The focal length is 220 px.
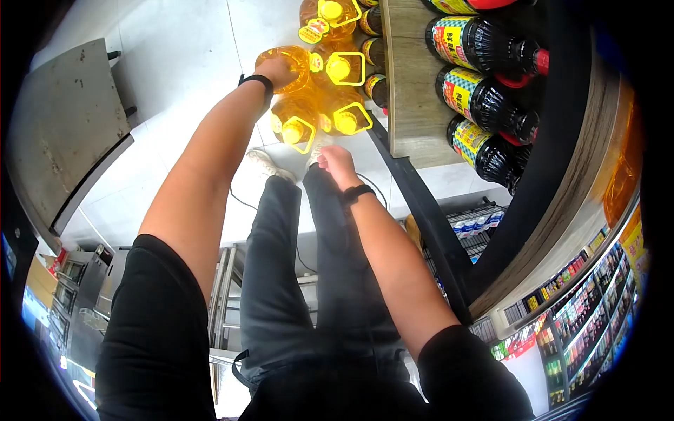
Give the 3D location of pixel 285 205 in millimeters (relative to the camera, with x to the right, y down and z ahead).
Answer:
(-166, 22, 777)

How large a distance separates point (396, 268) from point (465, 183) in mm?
1248

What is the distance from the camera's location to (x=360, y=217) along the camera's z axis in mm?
399

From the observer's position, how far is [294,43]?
66.5 cm

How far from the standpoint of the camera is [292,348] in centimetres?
36.3

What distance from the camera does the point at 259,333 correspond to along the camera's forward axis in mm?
387

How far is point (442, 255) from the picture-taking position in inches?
11.00

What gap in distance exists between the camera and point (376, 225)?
37.0 centimetres

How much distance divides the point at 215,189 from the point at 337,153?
0.33 m

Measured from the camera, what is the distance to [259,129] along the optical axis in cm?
89.9

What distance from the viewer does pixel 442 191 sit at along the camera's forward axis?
3.945 ft

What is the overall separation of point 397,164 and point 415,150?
58 mm

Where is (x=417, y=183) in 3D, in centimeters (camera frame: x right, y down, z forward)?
(17.1, -3.1, 40.3)

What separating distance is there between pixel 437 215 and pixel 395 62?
29.0cm

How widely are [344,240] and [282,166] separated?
2.311 ft

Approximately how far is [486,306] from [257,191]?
1.00m

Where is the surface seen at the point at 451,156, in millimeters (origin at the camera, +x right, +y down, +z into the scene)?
(314, -112, 489)

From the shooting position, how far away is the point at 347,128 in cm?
56.1
